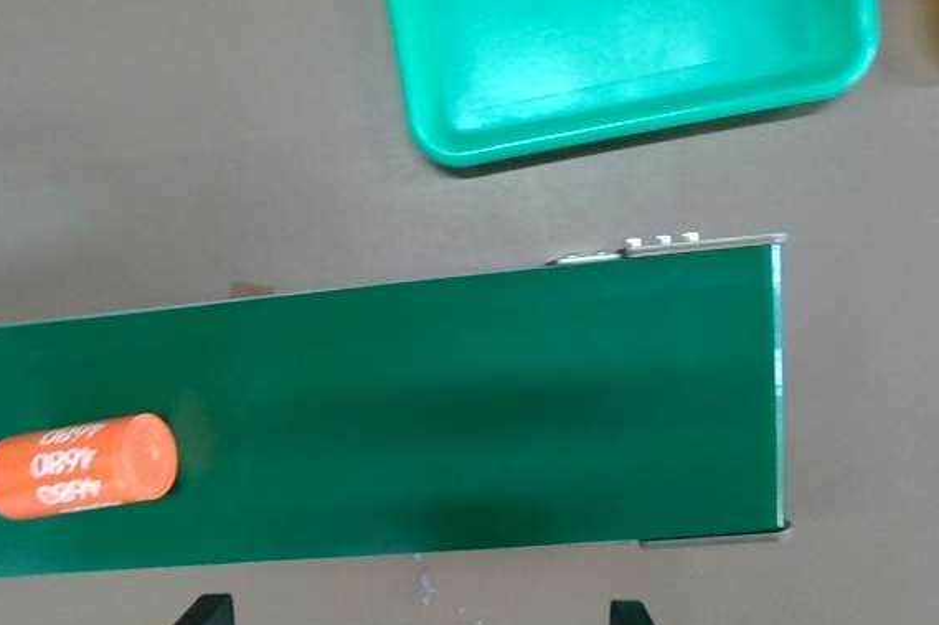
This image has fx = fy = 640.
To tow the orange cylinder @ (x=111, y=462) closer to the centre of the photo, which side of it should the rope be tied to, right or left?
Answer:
right
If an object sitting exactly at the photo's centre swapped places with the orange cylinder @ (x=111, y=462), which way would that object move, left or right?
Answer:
left
